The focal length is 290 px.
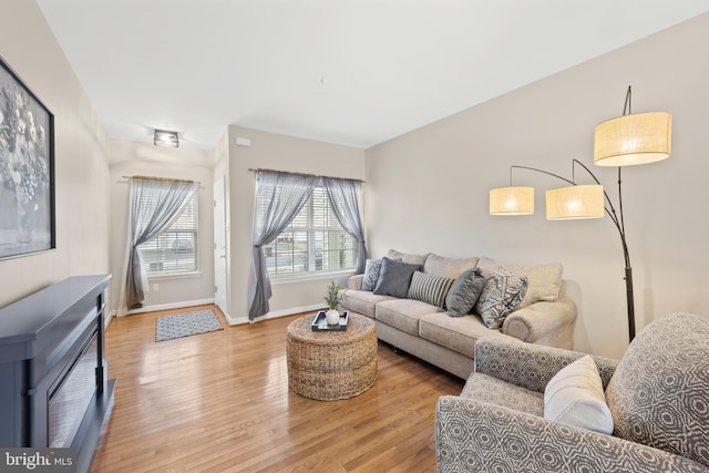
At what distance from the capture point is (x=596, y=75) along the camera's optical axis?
241 centimetres

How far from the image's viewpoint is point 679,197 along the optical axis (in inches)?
80.5

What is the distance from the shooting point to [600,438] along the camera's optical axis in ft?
2.89

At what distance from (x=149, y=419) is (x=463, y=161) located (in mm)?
3749

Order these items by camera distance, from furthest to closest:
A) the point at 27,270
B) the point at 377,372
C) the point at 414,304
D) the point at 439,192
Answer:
the point at 439,192 → the point at 414,304 → the point at 377,372 → the point at 27,270

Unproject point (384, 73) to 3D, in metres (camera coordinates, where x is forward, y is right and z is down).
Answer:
(2.63, 0.27, -1.47)

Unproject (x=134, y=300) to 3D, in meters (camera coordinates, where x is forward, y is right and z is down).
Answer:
(4.31, -3.24, 0.95)

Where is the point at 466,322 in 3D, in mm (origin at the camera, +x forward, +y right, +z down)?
(2465, 948, 729)

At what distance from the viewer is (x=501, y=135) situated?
3.09 meters

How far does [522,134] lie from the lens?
292 cm

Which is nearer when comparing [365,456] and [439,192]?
[365,456]

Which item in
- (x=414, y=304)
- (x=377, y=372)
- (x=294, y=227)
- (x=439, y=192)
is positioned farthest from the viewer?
(x=294, y=227)

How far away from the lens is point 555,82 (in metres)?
2.67

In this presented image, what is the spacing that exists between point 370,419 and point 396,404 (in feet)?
0.84

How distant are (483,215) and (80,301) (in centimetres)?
341

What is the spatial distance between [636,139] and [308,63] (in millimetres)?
2298

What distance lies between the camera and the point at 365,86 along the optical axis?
2.87 meters

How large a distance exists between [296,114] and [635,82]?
123 inches

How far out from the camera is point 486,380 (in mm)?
1610

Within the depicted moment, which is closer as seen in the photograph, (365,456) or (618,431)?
(618,431)

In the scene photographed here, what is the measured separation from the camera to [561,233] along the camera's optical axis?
266 centimetres

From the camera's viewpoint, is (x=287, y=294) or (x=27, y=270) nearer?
(x=27, y=270)

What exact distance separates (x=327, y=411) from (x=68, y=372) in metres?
1.51
